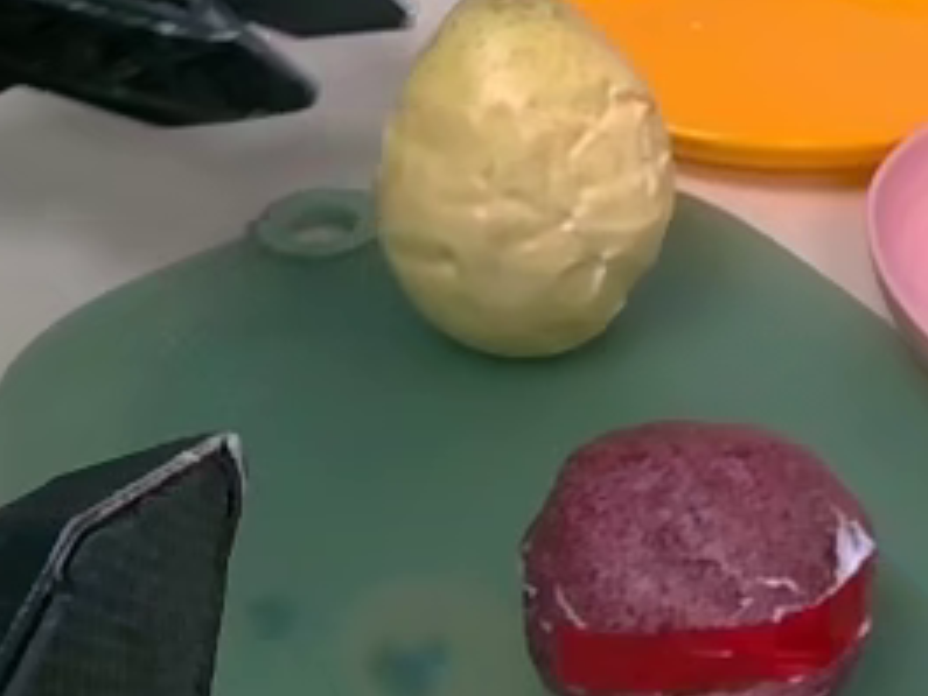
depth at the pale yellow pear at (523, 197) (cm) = 29.9
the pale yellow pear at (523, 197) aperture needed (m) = 0.066
